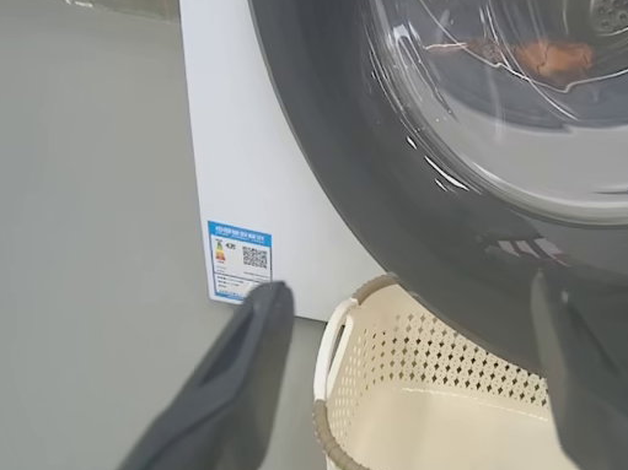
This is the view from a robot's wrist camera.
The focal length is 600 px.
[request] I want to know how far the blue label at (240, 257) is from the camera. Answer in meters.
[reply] About 0.627 m
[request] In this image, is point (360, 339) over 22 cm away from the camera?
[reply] Yes
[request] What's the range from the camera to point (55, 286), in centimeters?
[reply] About 71.0 cm
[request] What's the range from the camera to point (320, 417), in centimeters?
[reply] About 44.1 cm
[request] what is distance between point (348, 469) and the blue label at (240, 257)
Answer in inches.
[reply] About 10.6 in
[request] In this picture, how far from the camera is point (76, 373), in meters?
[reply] About 0.625 m
